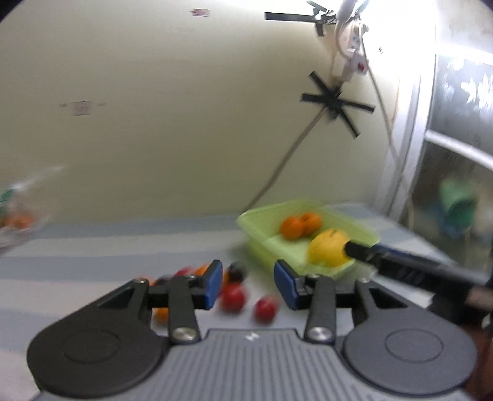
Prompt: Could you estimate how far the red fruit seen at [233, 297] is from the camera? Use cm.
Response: approximately 23.2cm

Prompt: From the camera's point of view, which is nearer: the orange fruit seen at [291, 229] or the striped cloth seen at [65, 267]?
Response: the striped cloth

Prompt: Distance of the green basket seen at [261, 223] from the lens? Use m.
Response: approximately 0.372m

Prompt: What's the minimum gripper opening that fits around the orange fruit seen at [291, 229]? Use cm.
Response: approximately 3.9cm

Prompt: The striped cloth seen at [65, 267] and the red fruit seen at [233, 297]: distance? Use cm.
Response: approximately 24.7cm

